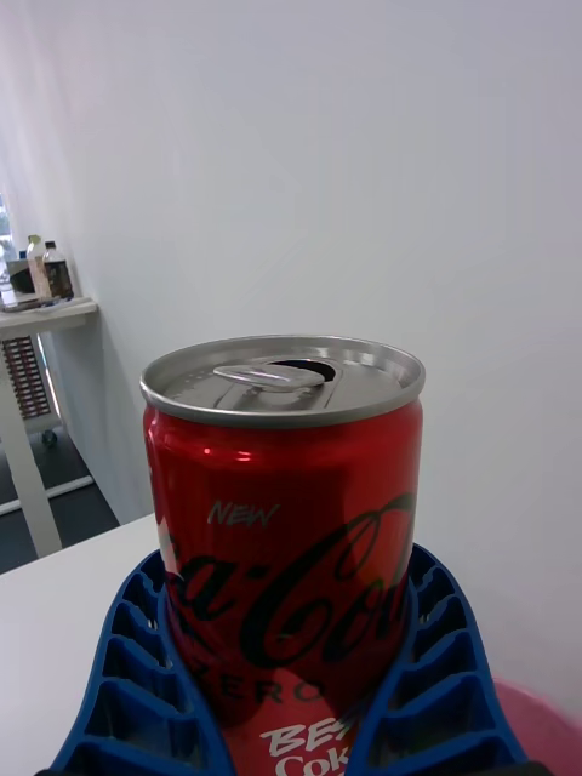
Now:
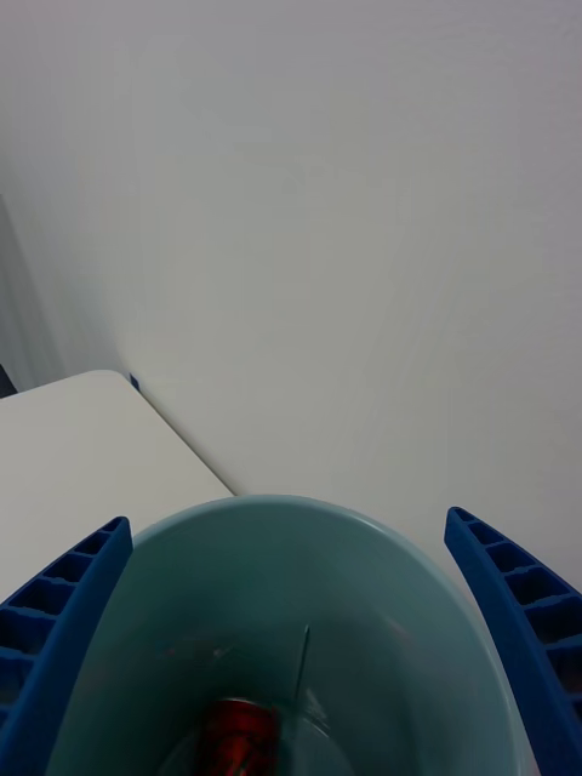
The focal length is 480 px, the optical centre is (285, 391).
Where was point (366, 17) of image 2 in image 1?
[323, 298]
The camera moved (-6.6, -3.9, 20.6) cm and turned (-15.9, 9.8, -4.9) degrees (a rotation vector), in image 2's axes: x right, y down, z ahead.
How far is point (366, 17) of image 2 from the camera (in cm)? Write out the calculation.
Same point in image 1: (323, 298)
Lens distortion: too large to triangulate
Estimated depth ~ 22.7 cm
